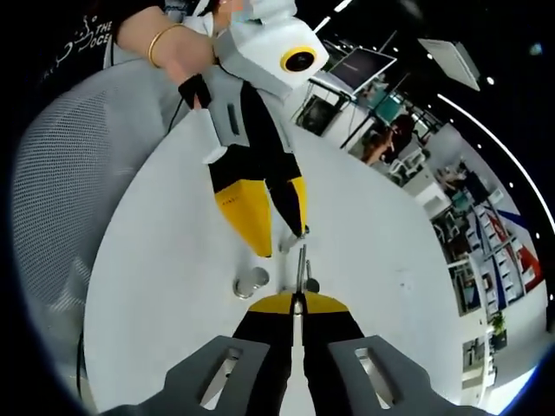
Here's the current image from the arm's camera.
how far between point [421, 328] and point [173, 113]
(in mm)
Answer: approximately 763 millimetres
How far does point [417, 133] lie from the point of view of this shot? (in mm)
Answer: approximately 4251 millimetres
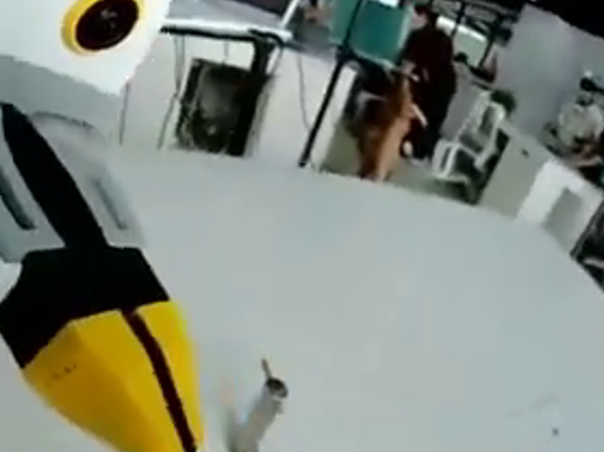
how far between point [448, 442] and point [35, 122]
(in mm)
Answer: approximately 338 millimetres
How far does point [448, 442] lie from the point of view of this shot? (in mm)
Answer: approximately 317 millimetres
